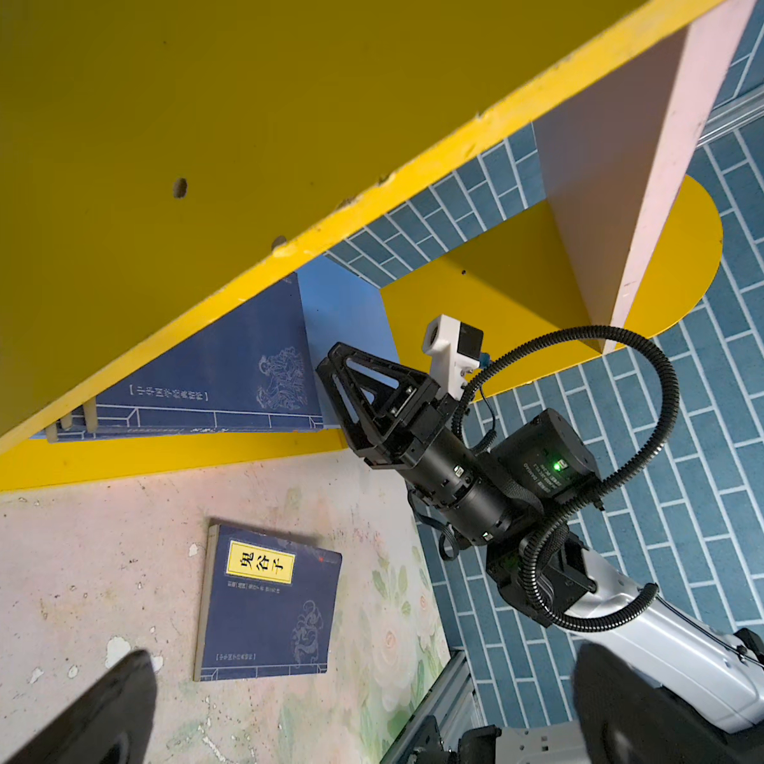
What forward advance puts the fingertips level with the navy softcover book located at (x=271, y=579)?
The navy softcover book located at (x=271, y=579) is 28.6 cm ahead.

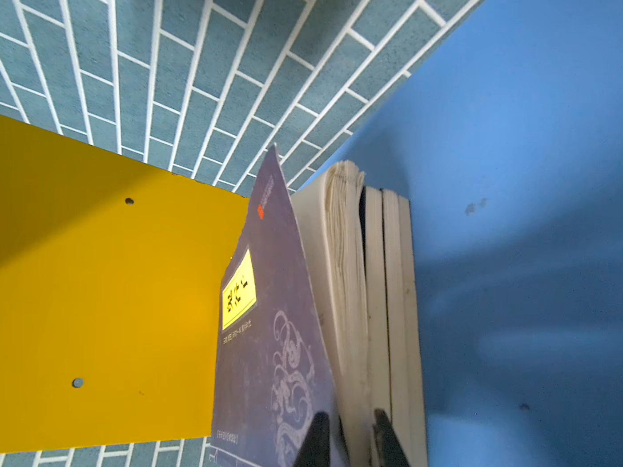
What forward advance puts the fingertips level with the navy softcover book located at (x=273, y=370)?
The navy softcover book located at (x=273, y=370) is 3.7 cm ahead.

